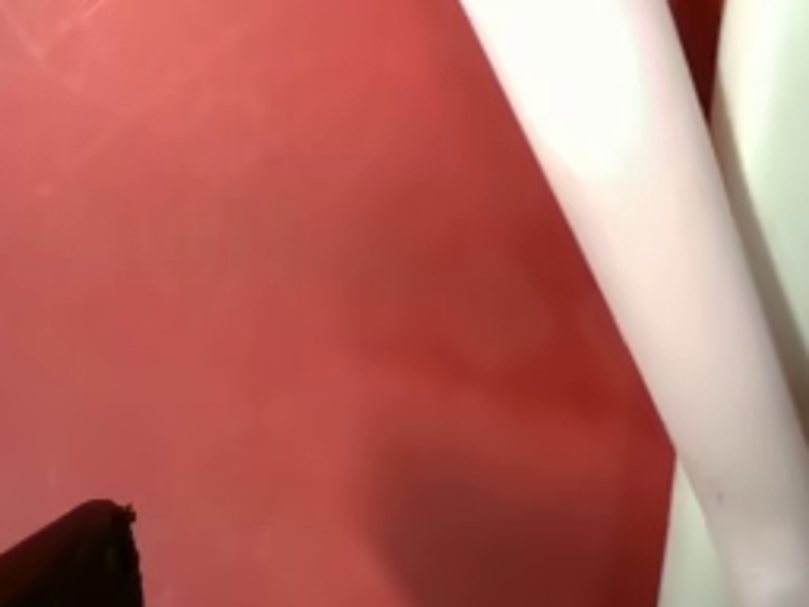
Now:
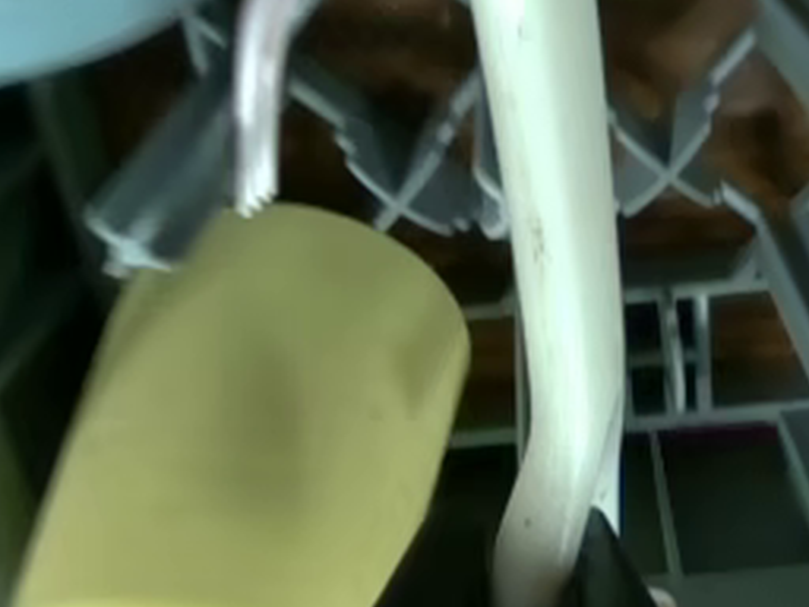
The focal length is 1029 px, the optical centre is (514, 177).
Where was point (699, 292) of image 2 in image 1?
out of view
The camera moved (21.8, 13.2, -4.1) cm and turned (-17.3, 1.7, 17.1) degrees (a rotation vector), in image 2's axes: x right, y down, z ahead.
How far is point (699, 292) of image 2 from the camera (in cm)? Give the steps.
Match in image 1: out of view, so can't triangulate
Depth by eye ≈ 23.1 cm
